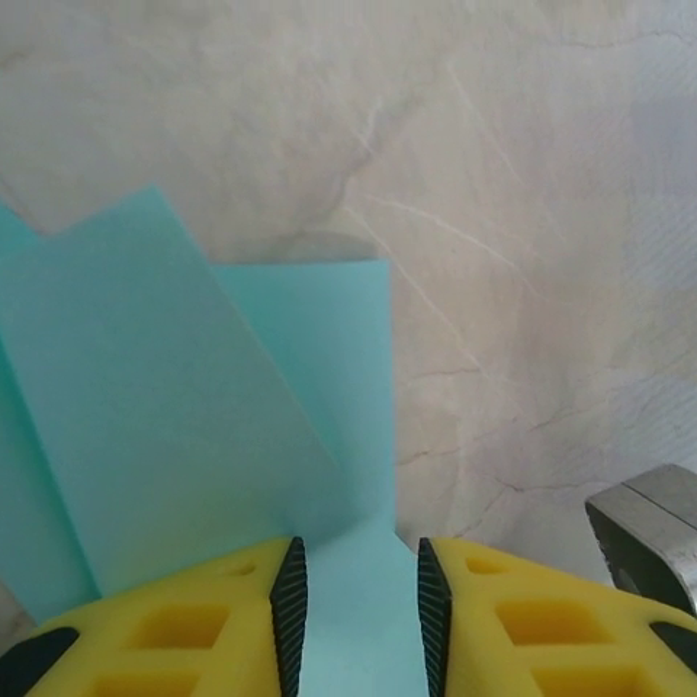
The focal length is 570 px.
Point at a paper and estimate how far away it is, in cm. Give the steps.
Location: (186, 458)
Opposite edges: (43, 441), (265, 352)
Size in the image = √((265 − 43)² + (441 − 352)²) = 239 px
Actual size ≈ 3.3 cm
Distance from the camera = focal length × actual size ÷ size in the image = 570 × 3.3 ÷ 239 = 7.9 cm
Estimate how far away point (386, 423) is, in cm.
11.1
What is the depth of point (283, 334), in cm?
9.0
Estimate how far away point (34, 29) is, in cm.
6.1
